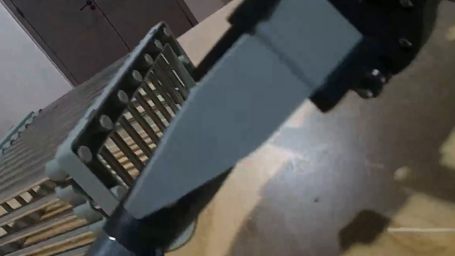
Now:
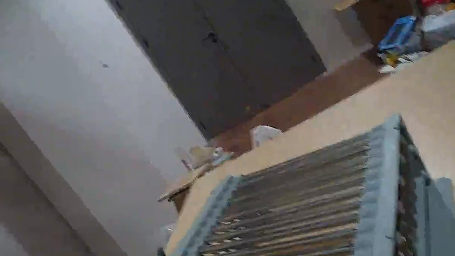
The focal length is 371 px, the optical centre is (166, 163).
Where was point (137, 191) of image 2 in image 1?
hidden
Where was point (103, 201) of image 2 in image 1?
out of view
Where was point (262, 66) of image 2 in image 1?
[143, 32]
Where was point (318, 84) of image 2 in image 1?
hidden
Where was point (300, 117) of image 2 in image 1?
hidden
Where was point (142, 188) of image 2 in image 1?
hidden
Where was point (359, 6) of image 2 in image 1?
out of view
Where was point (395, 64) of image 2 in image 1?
hidden
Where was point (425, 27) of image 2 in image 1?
out of view
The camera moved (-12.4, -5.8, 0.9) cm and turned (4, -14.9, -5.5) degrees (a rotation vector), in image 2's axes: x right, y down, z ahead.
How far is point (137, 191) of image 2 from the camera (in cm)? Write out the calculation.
Same point in image 1: hidden, so can't triangulate
Estimated depth ≈ 242.1 cm
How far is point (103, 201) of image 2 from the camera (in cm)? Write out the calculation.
Same point in image 1: out of view, so can't triangulate
Estimated depth ≈ 211.1 cm
